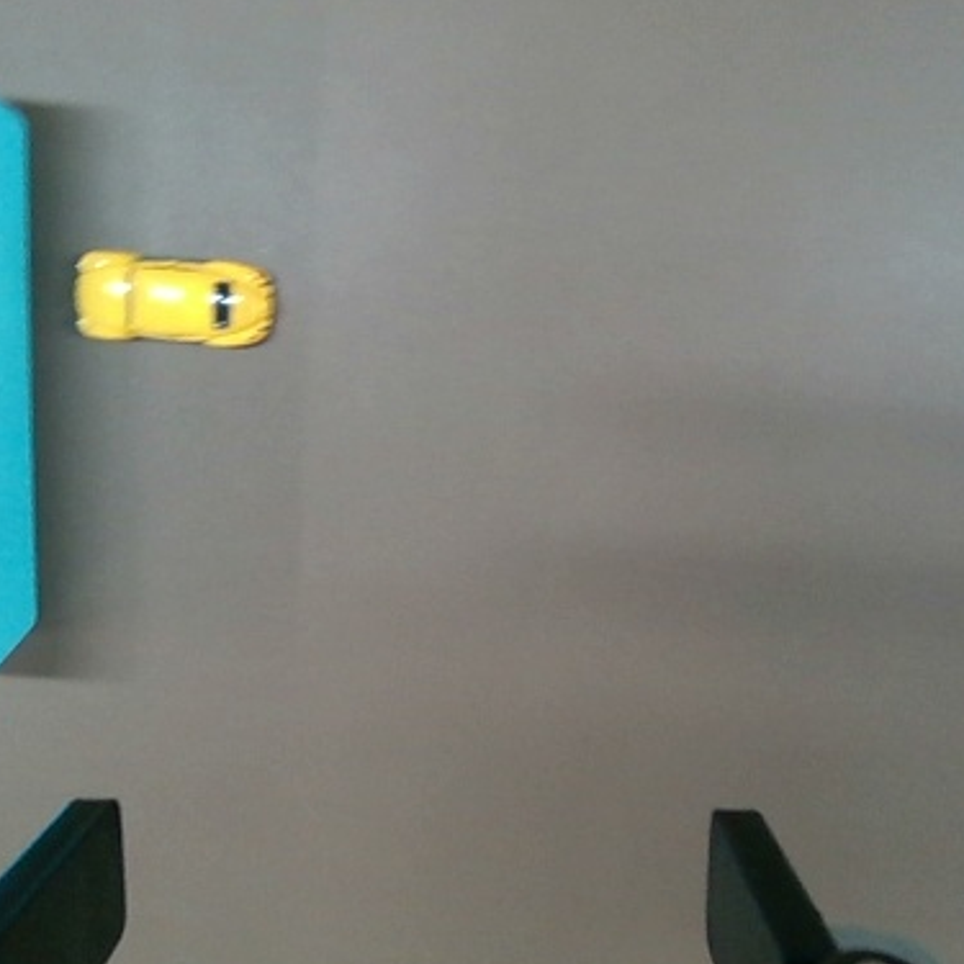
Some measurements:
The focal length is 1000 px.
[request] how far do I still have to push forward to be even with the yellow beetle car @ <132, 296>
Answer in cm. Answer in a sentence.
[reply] The forward distance from the fingertips along the tool axis to the yellow beetle car @ <132, 296> is 38.7 cm.
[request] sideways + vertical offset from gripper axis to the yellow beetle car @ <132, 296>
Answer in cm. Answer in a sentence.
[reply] Aligning the claw with the yellow beetle car @ <132, 296> in the gripper's own frame takes 18.0 cm to the left and 13.3 cm up.
